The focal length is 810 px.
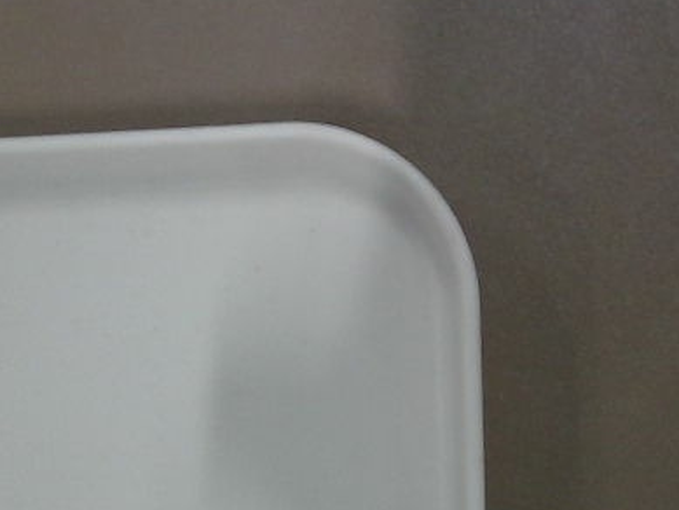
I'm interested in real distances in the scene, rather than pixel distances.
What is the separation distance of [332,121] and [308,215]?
20 millimetres

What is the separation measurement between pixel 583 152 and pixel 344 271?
0.168 feet

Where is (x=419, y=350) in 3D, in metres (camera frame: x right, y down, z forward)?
(0.015, 0.018, 0.154)

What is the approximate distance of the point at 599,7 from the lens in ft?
0.494

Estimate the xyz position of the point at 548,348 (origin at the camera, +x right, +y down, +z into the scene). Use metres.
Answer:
(0.040, 0.018, 0.152)

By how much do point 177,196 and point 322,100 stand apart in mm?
34

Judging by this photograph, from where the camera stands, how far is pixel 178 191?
0.530 ft

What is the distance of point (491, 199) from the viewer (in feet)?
0.508

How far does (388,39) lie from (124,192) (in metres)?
0.060

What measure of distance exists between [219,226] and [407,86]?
46 mm

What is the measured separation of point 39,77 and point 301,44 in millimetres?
57

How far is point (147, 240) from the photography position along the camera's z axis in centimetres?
16.2

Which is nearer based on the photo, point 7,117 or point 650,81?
point 650,81

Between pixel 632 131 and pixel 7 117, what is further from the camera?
pixel 7 117

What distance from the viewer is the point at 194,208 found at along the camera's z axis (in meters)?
0.161

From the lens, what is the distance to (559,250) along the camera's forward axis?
0.498 ft

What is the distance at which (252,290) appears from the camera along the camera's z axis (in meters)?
0.159

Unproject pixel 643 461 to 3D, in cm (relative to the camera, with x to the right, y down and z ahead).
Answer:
(5.7, 3.9, 14.8)

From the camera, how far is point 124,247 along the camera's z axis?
163mm

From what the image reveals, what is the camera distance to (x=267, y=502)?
0.158 metres

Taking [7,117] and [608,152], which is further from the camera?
[7,117]
